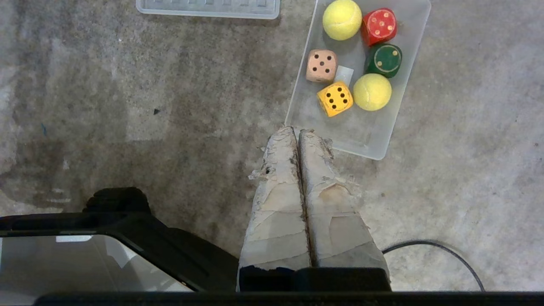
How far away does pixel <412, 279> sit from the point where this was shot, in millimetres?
Roughly 578 mm from the viewpoint.
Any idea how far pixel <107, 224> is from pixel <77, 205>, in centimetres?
I get 33.3 cm.
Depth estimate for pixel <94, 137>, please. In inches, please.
The depth is 22.7 in.
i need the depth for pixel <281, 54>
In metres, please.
The camera is 0.527 m from pixel <281, 54>.
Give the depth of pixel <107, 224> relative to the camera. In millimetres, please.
Estimated at 352 mm.
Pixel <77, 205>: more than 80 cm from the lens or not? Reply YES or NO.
NO
